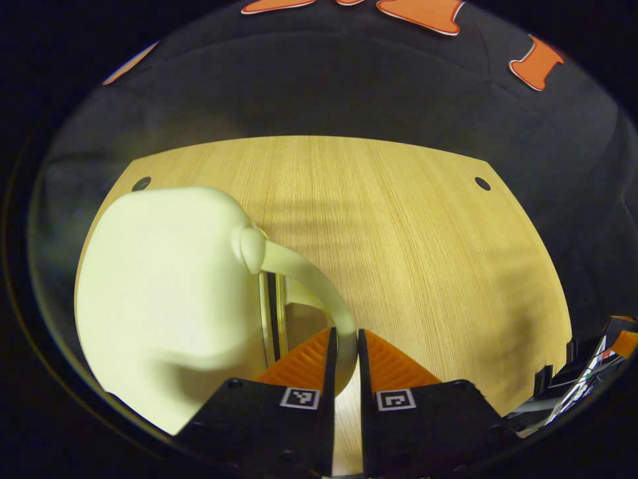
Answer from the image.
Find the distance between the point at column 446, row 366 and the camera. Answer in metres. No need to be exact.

0.20 m

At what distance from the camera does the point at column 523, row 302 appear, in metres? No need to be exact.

0.25 m

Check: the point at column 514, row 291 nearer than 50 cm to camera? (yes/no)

yes

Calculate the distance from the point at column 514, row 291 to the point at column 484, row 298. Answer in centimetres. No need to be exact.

10 cm

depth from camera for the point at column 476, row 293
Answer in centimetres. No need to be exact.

26 cm

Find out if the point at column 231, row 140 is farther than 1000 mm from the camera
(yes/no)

no

